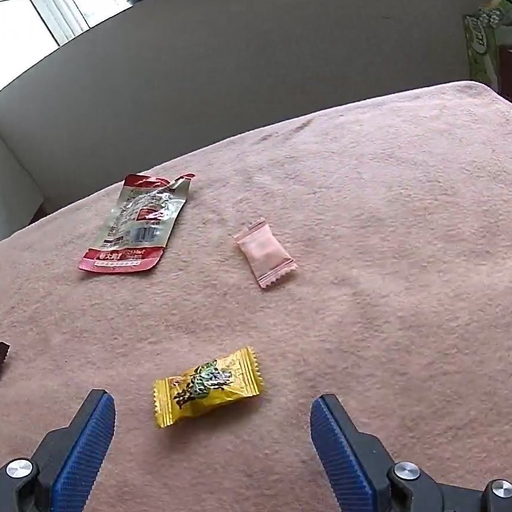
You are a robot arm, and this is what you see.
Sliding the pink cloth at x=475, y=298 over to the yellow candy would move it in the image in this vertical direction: down.
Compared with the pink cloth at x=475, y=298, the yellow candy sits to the left in the photo.
